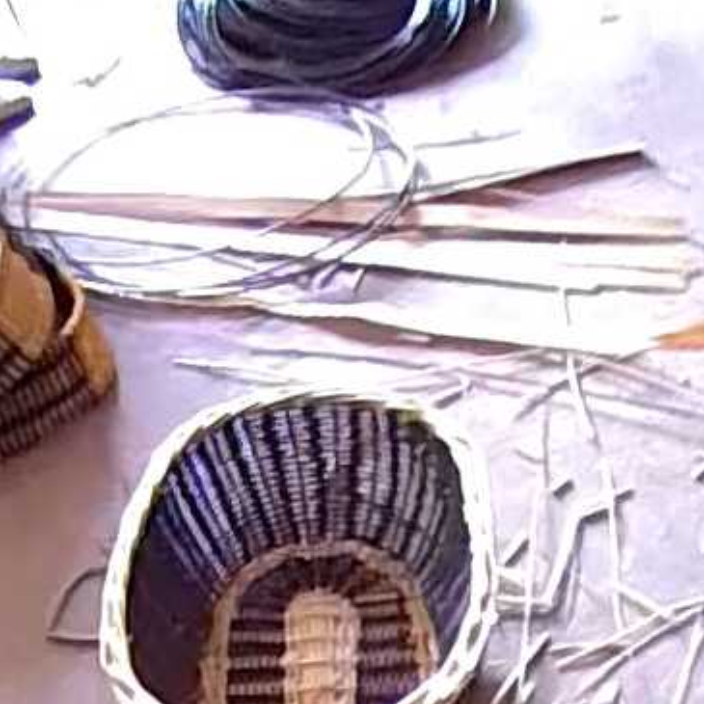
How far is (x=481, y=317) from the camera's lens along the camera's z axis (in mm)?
1574

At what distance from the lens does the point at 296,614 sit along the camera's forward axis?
1.14m

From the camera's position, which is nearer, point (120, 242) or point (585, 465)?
point (585, 465)

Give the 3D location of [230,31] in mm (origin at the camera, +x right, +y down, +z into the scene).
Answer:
(-237, -617, 2445)

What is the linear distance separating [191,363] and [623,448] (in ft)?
1.76

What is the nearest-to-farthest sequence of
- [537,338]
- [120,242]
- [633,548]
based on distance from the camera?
[633,548]
[537,338]
[120,242]

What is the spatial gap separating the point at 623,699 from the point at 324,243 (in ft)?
2.63

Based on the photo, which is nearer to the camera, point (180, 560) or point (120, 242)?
point (180, 560)

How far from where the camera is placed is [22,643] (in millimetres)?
1183

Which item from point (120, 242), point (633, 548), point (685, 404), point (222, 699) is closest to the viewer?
point (222, 699)

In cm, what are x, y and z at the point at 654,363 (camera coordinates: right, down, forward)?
(35.3, 1.5, 145.1)

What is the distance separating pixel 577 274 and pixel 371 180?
0.42 metres

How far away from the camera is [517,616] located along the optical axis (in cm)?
116.4

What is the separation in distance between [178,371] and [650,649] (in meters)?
0.68

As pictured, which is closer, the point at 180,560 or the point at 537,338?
the point at 180,560

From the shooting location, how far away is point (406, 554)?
120.7 centimetres

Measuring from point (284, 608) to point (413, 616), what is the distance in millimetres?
123

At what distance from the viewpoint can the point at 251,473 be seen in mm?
1199

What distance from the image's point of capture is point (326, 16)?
224.3 centimetres

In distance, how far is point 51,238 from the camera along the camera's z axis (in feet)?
5.75

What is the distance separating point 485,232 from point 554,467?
46.2 centimetres

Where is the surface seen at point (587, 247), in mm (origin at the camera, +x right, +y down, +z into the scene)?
(312, -136, 1659)

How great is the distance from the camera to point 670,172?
1778 millimetres
